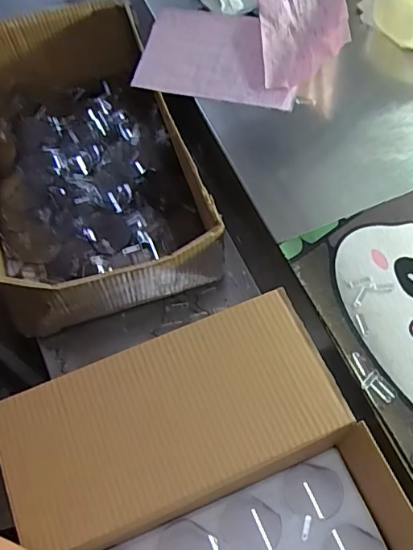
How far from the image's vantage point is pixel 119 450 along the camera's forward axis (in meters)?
0.45

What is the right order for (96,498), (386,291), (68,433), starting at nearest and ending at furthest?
(96,498), (68,433), (386,291)

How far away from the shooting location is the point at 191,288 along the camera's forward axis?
26.85 inches

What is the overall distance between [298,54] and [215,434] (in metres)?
0.52

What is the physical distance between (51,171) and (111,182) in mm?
89

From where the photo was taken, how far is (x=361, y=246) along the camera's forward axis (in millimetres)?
541

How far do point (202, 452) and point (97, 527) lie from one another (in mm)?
111

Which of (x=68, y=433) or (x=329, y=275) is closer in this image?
(x=68, y=433)

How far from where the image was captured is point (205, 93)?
0.66 metres

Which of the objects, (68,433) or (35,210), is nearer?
(68,433)

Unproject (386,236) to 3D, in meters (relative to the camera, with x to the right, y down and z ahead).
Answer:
(0.201, -0.041, 0.548)

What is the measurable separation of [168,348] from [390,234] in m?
0.28

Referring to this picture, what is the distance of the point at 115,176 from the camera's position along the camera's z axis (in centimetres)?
72.6

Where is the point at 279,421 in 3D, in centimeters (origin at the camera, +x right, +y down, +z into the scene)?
(6.8, 13.7, 43.6)

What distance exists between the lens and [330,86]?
68.3cm

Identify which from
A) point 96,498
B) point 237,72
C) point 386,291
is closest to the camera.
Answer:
point 96,498

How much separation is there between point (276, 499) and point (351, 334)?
0.20 meters

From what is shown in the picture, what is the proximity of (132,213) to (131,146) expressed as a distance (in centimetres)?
11.5

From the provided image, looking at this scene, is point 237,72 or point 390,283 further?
point 237,72

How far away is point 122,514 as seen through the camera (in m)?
0.41

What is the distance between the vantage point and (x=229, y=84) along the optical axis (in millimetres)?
678

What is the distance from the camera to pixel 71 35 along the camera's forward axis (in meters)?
0.79

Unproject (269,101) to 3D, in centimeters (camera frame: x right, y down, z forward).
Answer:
(8.1, -21.1, 65.5)
